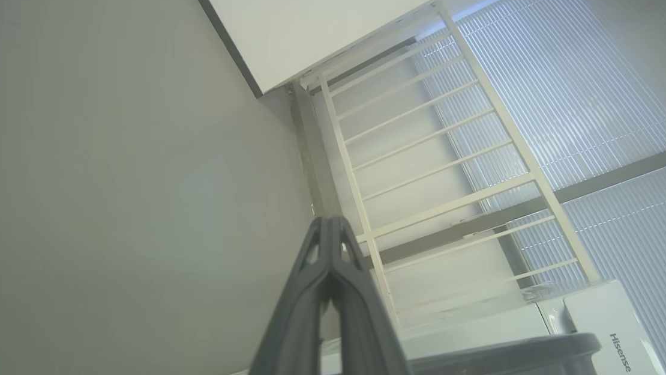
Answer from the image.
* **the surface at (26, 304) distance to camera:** 0.43m
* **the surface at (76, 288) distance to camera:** 0.49m
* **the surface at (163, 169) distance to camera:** 0.75m
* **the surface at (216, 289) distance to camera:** 0.75m
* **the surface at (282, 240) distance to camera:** 1.09m
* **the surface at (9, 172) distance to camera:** 0.47m
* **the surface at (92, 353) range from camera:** 0.48m
